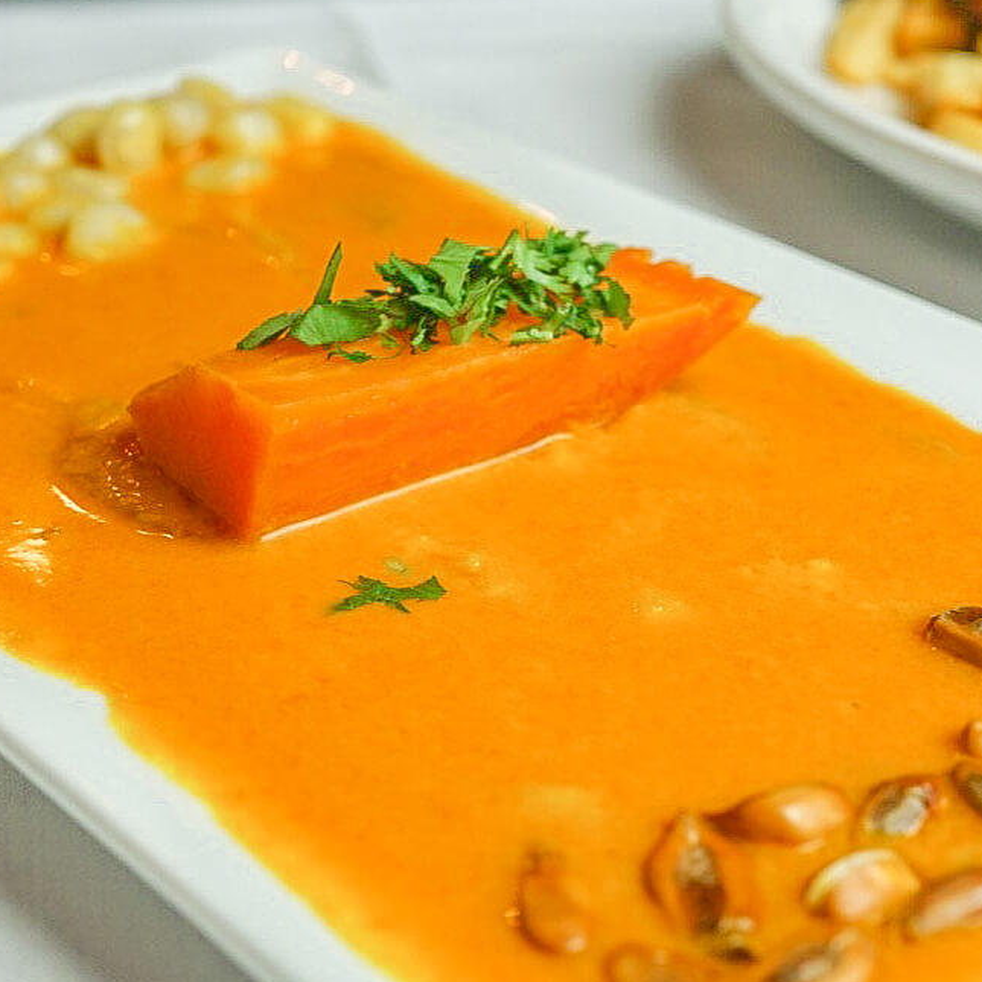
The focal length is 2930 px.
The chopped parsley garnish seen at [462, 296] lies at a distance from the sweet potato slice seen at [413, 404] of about 20 mm.
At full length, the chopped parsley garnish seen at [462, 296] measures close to 50 mm.
